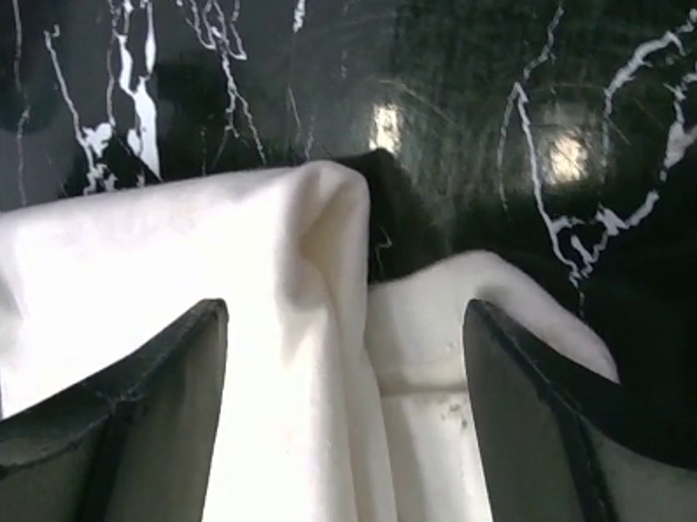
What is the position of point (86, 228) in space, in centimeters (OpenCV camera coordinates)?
(-8.4, -1.0, 21.9)

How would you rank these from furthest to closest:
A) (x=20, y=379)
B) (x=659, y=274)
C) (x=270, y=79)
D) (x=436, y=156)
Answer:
(x=20, y=379), (x=270, y=79), (x=436, y=156), (x=659, y=274)

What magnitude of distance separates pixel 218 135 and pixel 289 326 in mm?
70

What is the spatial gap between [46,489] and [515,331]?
79 millimetres

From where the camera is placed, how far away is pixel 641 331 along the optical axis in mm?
132

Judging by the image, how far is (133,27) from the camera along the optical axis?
8.44 inches

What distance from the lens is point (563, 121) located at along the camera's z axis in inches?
5.17

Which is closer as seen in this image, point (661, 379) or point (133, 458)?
point (133, 458)

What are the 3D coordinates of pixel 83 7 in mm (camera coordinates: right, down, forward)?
(-92, -87, 231)

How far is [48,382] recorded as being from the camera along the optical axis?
26.8 cm

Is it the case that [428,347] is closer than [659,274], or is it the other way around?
[659,274]

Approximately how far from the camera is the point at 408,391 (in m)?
0.168

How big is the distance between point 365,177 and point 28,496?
0.395ft

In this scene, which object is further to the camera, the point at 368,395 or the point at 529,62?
the point at 368,395

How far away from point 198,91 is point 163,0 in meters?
0.030

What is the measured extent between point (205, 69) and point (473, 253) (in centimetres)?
9.9

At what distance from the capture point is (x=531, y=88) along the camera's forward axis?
134 mm

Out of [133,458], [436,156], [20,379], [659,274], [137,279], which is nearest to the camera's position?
[133,458]

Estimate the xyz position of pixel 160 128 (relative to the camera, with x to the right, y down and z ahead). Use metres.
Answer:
(-0.060, -0.043, 0.219)

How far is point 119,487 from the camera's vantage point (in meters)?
0.081

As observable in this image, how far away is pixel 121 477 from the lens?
0.268ft

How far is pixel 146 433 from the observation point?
9.1cm

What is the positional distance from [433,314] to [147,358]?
0.233 ft
